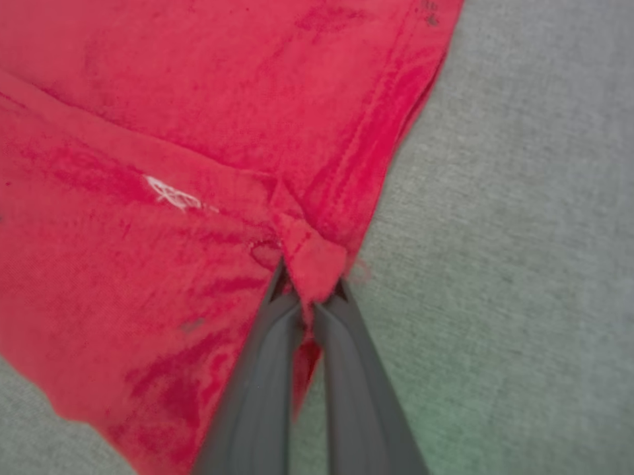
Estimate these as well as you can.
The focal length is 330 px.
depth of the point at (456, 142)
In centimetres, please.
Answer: 11.3 cm
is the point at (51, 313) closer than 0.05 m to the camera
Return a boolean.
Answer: False
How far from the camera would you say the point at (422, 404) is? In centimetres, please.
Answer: 9.7 cm
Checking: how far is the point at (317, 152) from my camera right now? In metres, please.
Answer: 0.110 m
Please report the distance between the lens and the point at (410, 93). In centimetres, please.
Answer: 11.4 cm
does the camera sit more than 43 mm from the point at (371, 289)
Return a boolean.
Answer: True
